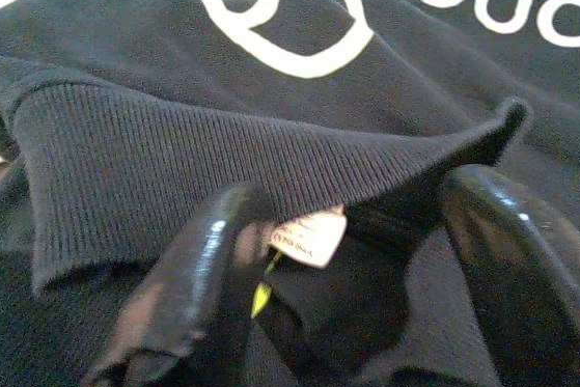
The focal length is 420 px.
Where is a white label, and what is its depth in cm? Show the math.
Location: (308, 239)
Edges: (294, 260), (319, 212)
Apparent size = √((319 - 294)² + (260 - 212)²) = 54 px
Actual size ≈ 1.4 cm
Distance from the camera = focal length · actual size / apparent size = 420 · 1.4 / 54 = 10.9 cm
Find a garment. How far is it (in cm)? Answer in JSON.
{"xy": [225, 95], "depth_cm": 13.8}
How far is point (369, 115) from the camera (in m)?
0.137
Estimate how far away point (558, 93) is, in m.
0.161
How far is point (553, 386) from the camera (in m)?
0.062
